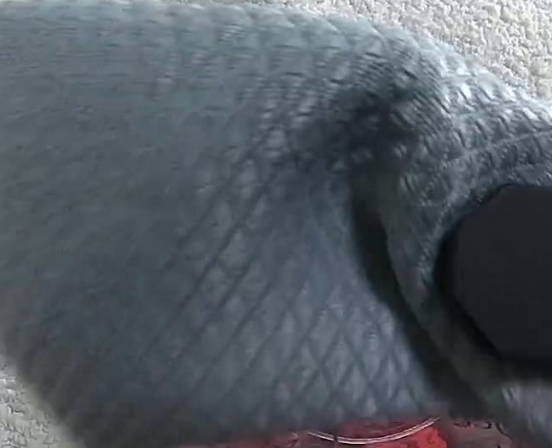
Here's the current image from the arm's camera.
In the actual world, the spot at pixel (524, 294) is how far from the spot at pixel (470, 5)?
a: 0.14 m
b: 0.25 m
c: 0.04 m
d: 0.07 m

b: 0.25 m

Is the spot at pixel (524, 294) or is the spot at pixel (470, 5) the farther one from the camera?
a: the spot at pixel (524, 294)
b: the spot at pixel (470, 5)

b: the spot at pixel (470, 5)

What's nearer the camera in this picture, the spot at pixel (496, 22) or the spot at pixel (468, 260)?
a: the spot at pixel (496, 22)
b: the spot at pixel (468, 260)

b: the spot at pixel (468, 260)

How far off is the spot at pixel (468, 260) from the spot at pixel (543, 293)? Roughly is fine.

0.01 m.

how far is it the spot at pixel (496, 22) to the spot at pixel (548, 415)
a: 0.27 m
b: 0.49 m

a: 0.27 m

